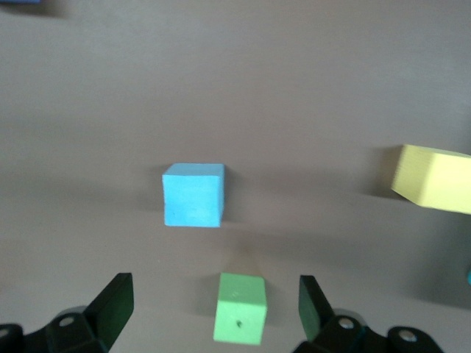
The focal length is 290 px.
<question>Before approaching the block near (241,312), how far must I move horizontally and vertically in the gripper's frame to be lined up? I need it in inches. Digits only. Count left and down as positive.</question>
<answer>-0.7, 5.0</answer>
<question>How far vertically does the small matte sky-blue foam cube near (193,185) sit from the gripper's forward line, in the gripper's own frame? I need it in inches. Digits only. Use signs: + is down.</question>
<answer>-1.4</answer>
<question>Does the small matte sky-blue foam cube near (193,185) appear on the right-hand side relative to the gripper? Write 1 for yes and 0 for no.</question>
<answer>0</answer>
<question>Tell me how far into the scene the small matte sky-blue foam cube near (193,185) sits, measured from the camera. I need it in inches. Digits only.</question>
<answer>12.0</answer>
